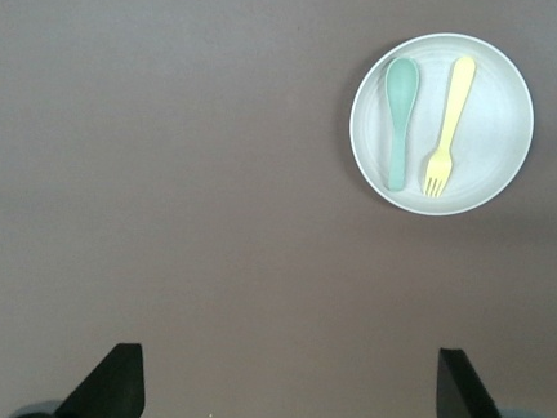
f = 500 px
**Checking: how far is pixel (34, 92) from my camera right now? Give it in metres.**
0.605

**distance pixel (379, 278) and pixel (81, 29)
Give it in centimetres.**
45.3

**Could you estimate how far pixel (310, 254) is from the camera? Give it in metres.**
0.612

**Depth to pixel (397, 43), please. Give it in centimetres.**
53.7

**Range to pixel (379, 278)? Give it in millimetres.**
608

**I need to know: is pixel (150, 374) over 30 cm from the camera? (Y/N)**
Y

